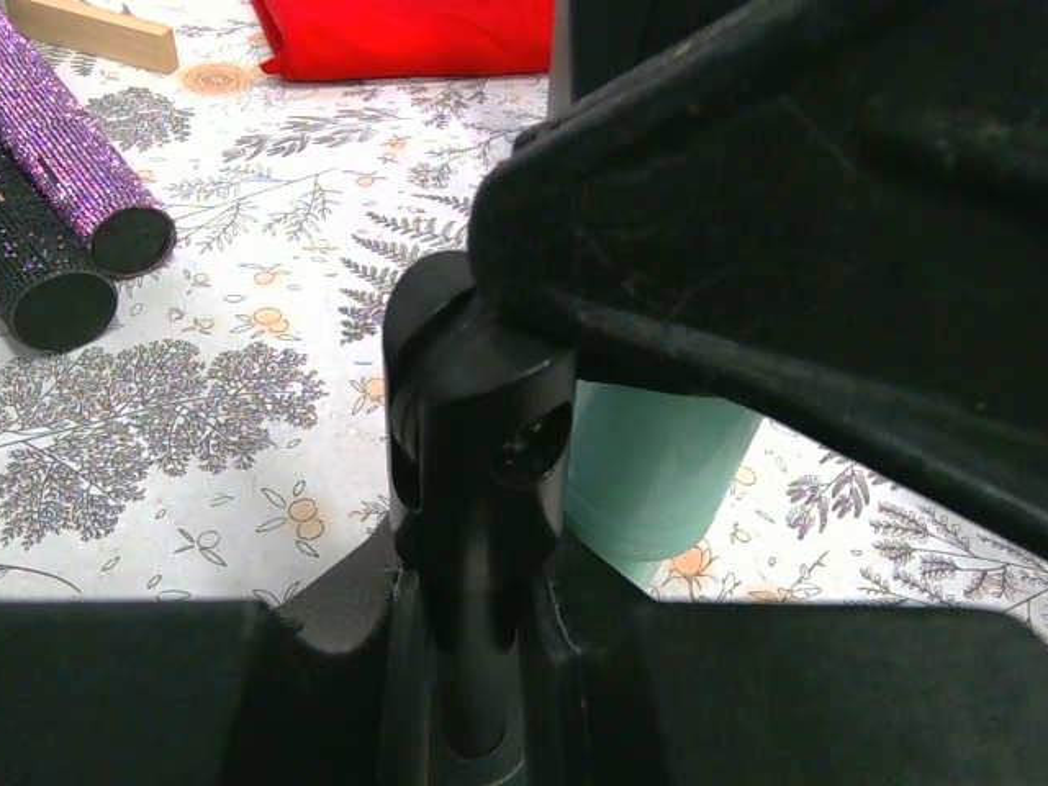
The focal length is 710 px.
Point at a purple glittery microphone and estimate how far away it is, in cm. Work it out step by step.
Position in the image: (63, 151)
Edges: (7, 147), (73, 96)
Span in the image = √((73 − 7)² + (147 − 96)²) = 83 px
Physical span ≈ 3.7 cm
Depth = focal length × physical span ÷ span in the image = 710 × 3.7 ÷ 83 = 31.7 cm
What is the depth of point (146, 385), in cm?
26.7
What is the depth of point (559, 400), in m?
0.075
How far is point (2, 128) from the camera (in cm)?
30.5
